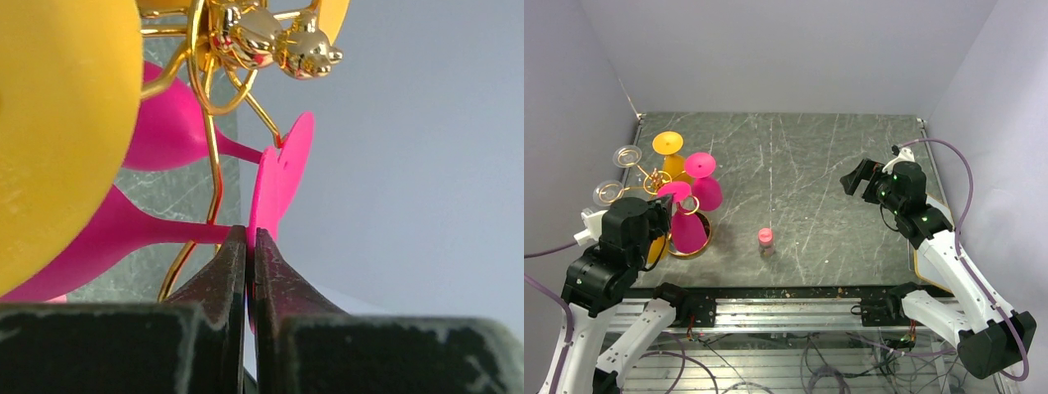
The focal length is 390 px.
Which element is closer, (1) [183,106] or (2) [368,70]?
(1) [183,106]

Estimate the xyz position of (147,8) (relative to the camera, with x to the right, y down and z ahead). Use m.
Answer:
(-0.078, -0.127, 0.257)

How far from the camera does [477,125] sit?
2.186ft

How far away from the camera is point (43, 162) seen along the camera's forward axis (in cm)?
7.4

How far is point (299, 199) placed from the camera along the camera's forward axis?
96.9cm

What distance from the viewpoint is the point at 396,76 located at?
2.216 feet

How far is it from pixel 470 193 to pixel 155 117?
0.695 meters

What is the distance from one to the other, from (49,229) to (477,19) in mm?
666

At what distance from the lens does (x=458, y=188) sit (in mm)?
759

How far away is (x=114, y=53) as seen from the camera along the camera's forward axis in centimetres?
7.7

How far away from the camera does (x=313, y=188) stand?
926 millimetres

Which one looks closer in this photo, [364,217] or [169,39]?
[169,39]

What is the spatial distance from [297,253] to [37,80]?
3.502ft

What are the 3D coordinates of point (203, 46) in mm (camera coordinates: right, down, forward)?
(-23, -60, 154)

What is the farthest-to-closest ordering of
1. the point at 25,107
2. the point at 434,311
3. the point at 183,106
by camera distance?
the point at 434,311, the point at 183,106, the point at 25,107

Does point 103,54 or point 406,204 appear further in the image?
point 406,204

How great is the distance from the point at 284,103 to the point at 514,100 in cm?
40.8

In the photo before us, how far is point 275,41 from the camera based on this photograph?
0.473 feet

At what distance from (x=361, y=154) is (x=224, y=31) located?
27.49 inches

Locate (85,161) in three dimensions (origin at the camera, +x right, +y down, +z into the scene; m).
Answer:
(-0.038, -0.008, 0.082)

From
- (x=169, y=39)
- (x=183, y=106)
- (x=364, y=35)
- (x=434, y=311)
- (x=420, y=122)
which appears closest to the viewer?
(x=183, y=106)

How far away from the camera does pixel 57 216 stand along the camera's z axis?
0.266 feet
